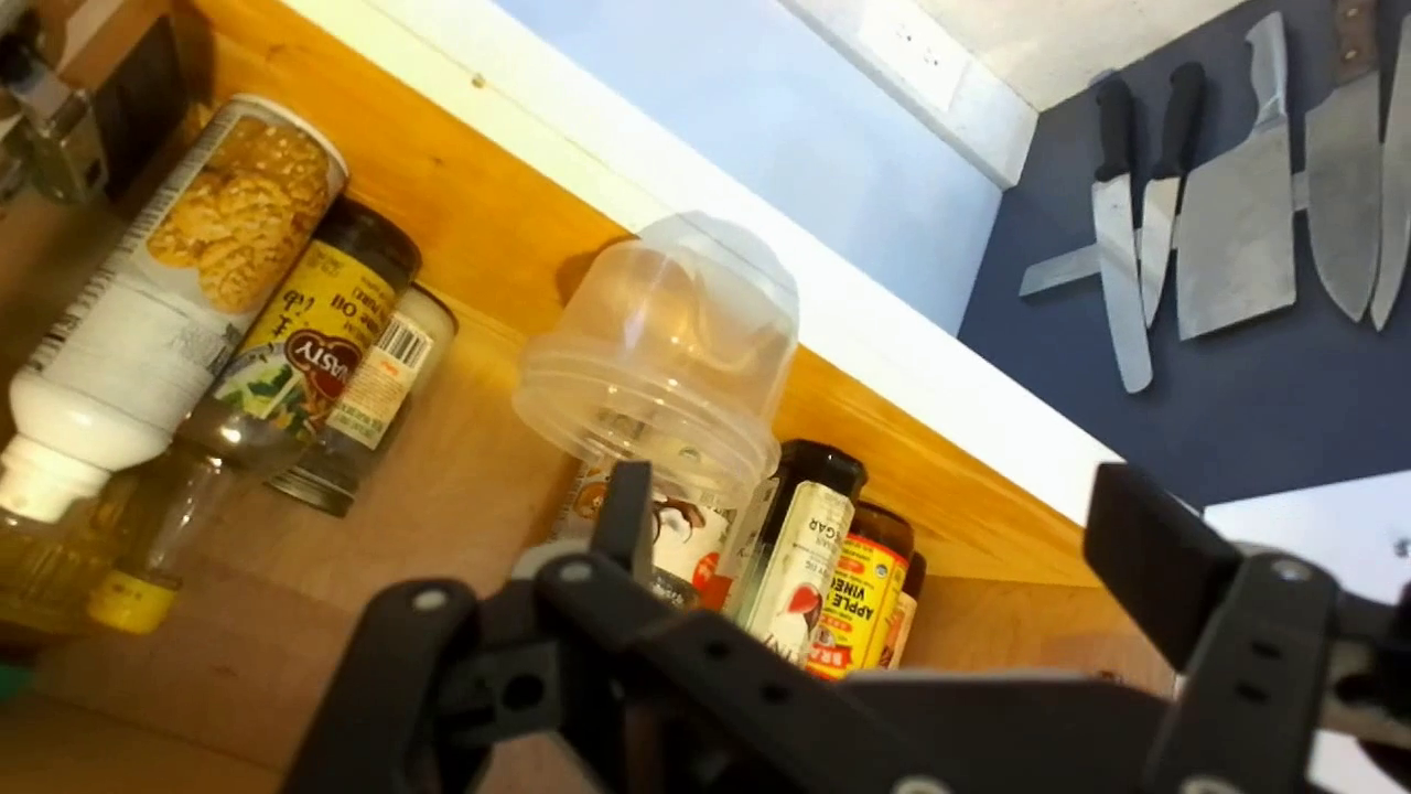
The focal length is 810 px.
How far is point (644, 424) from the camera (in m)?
0.322
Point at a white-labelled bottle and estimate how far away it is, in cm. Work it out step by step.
Location: (798, 564)
Edge pixels: (758, 535), (835, 563)
Apparent span = √((835 − 758)² + (563 − 535)²) = 82 px
Real span ≈ 4.6 cm
Distance = focal length × real span ÷ apparent span = 810 × 4.6 ÷ 82 = 45.4 cm
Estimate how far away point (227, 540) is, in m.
0.489
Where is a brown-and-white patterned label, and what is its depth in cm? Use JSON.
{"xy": [707, 553], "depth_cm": 48.2}
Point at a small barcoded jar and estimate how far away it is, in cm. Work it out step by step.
Location: (386, 386)
Edge pixels: (303, 502), (446, 305)
Apparent span = √((446 − 303)² + (502 − 305)²) = 243 px
Real span ≈ 14.0 cm
Distance = focal length × real span ÷ apparent span = 810 × 14.0 ÷ 243 = 46.7 cm
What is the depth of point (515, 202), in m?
0.348
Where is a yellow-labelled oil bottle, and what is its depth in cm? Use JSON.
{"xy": [315, 342], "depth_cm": 39.0}
